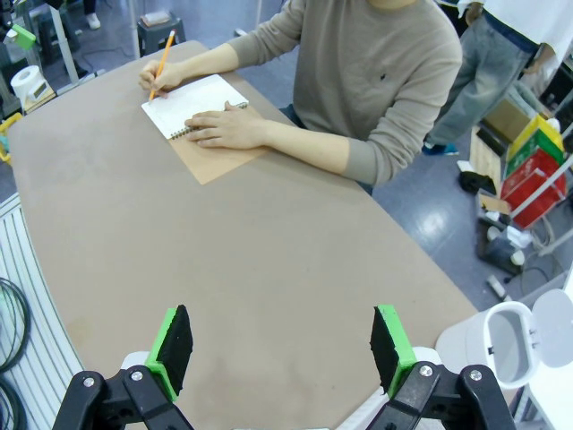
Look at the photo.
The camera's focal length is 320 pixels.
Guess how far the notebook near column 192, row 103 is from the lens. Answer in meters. 0.685 m
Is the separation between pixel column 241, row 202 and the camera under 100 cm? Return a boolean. True
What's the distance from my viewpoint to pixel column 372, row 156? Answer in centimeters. 60.4 cm
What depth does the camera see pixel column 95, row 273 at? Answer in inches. 18.5 in
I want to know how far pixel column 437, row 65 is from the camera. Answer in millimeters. 532 mm
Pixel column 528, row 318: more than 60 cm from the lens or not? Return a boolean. False
